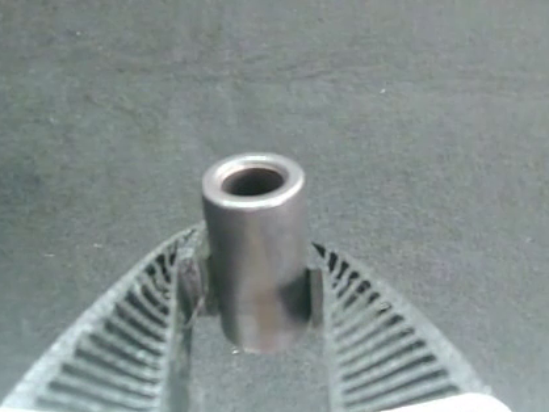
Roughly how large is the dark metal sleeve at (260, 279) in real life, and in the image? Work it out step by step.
Real size ~ 4.2 cm
Edges: (250, 152), (267, 352)
Size in pixels = sqrt((267 - 250)**2 + (352 - 152)**2) = 201 px
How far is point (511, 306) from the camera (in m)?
0.262
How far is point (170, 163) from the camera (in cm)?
22.6
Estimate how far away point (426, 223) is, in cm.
26.1
